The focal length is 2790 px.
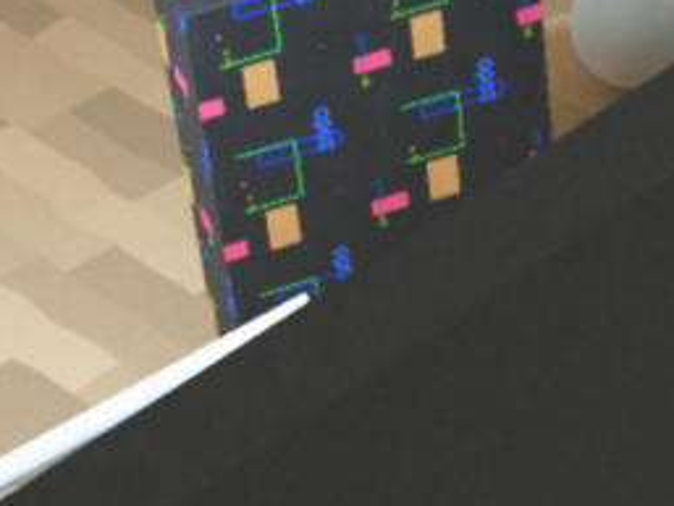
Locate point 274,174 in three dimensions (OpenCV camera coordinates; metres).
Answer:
(-0.027, -0.034, 1.203)

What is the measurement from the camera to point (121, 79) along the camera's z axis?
4.881 ft

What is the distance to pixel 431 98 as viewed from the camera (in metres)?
1.210

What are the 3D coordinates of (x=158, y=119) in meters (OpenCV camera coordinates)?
(-0.093, -0.070, 1.454)

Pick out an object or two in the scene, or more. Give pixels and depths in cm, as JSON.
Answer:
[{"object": "box", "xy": [350, 77], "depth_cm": 118.9}, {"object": "ball", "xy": [635, 19], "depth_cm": 138.1}]

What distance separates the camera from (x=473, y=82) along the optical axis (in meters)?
1.213

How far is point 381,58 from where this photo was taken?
1.189 metres

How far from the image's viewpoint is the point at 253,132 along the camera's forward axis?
118.7cm

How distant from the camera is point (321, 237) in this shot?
123.1 centimetres

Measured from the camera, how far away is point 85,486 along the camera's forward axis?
385 mm

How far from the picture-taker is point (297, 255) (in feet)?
4.042
